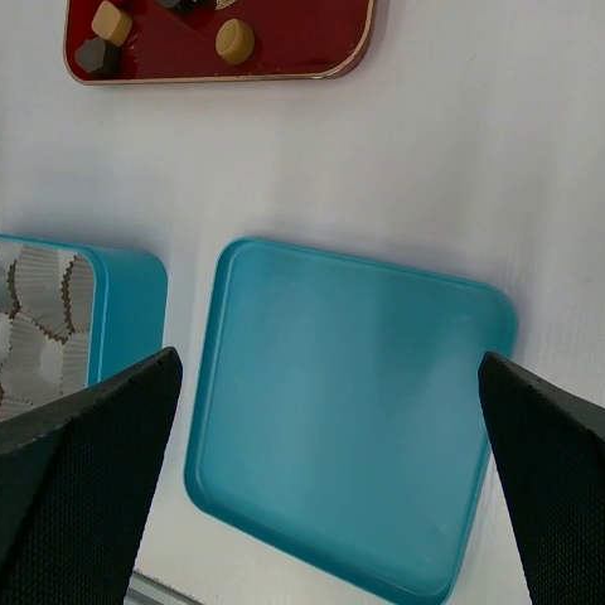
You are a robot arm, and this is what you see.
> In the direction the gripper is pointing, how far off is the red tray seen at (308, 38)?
0.230 meters
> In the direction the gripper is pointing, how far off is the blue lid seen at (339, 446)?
0.041 meters
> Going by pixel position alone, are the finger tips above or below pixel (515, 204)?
below
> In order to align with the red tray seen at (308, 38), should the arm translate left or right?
left
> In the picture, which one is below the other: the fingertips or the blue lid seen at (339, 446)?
the blue lid seen at (339, 446)
